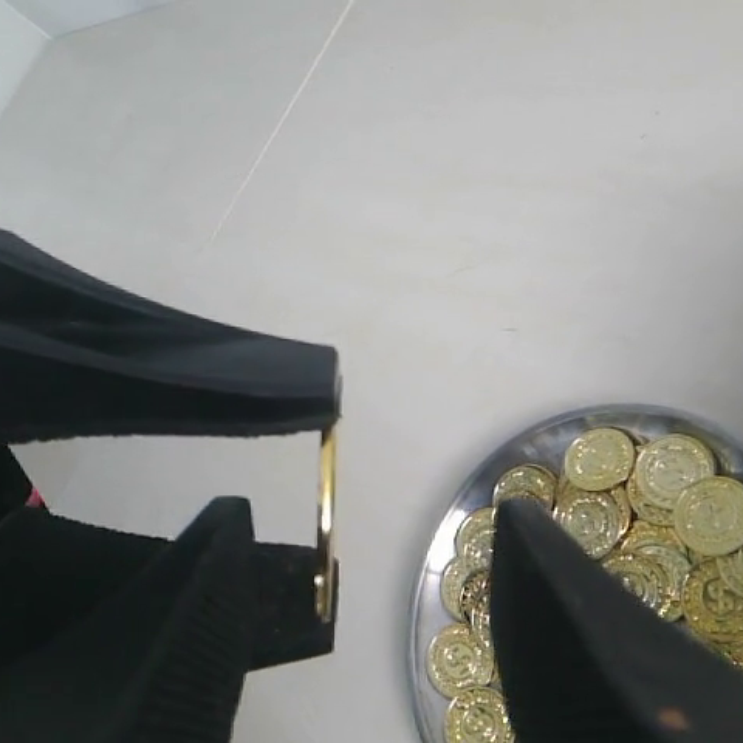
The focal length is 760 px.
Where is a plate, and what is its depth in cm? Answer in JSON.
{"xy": [539, 445], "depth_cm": 39.7}
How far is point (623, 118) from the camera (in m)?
0.482
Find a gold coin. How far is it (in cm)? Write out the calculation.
Location: (715, 511)
Edges: (715, 477), (715, 554)
Size in pixels = 554 - 477 = 77 px
Real size ≈ 3.2 cm
Distance from the camera = focal length × real size / size in pixels = 760 × 3.2 / 77 = 31.6 cm
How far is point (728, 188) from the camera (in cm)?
40.8
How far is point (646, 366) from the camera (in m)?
0.393
